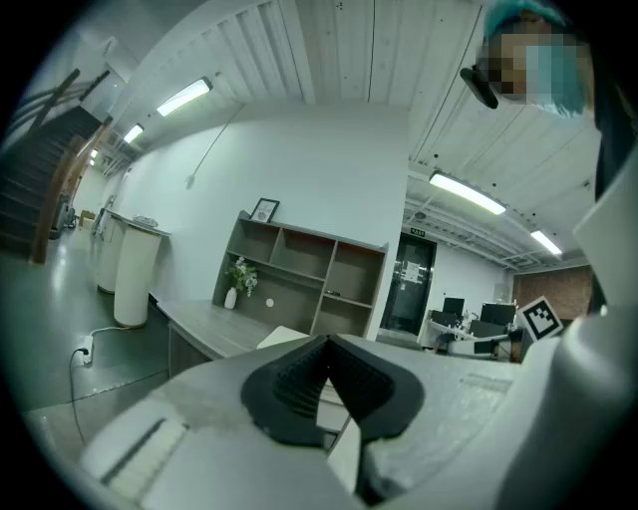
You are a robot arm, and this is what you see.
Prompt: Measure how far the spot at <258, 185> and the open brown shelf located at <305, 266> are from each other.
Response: about 0.730 metres

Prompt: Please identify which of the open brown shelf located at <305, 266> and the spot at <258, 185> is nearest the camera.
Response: the open brown shelf located at <305, 266>

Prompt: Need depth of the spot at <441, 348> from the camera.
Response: about 2.365 metres

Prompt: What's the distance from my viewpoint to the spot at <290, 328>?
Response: about 0.816 metres

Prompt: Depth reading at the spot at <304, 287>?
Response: about 0.849 metres

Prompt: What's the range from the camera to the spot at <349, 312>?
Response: about 0.801 metres

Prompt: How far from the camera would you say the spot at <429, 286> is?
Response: about 3.089 metres

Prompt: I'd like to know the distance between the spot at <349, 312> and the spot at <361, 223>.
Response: about 0.525 metres

